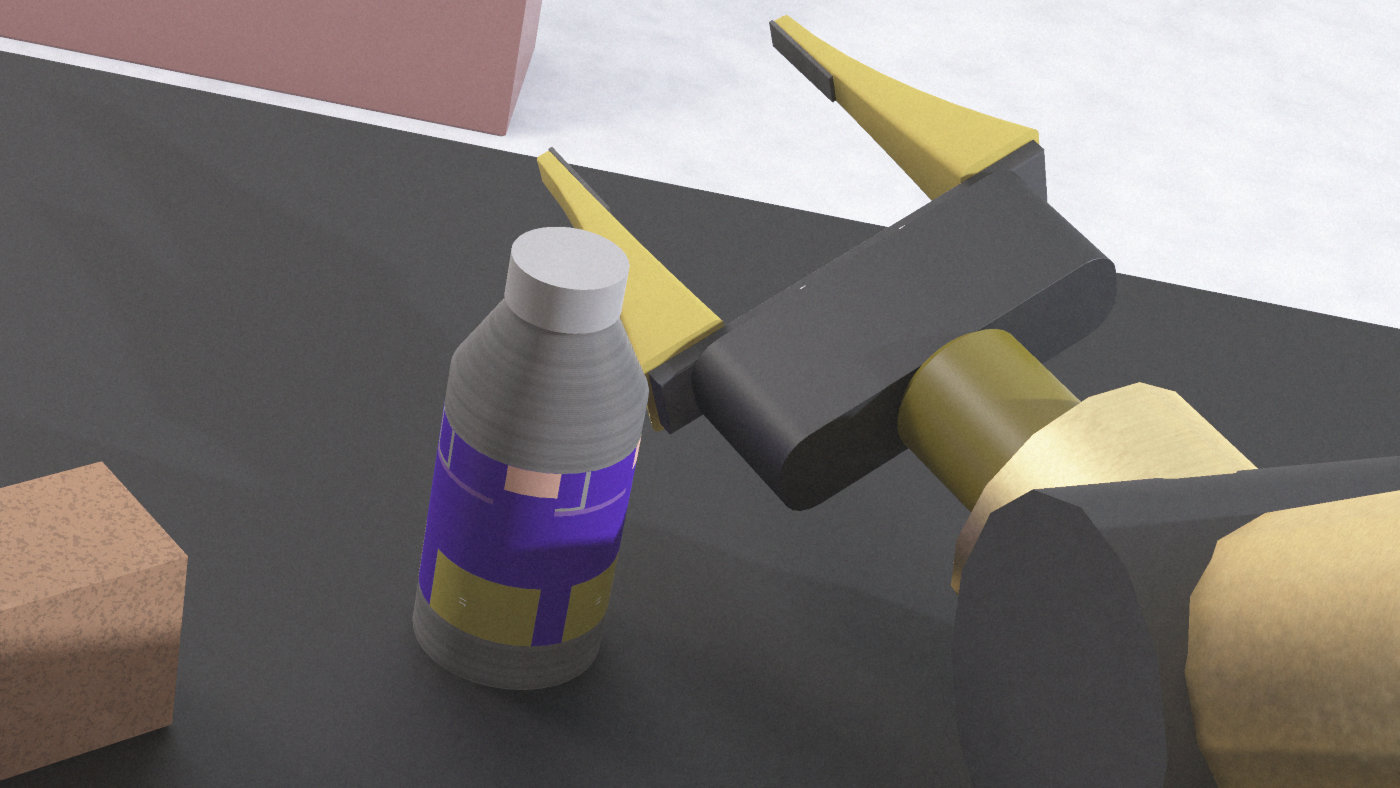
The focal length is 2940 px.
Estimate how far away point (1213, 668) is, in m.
0.65
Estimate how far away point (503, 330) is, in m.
0.74
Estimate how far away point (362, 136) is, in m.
1.02
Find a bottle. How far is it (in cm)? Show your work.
Pixel: (533, 470)
Edge pixels: (498, 687), (574, 228)
Span in the image = sqrt((574 - 498)**2 + (687 - 228)**2) = 465 px
Real span ~ 12.6 cm
Distance from the camera = focal length * real span / span in the image = 2940 * 12.6 / 465 = 79.7 cm
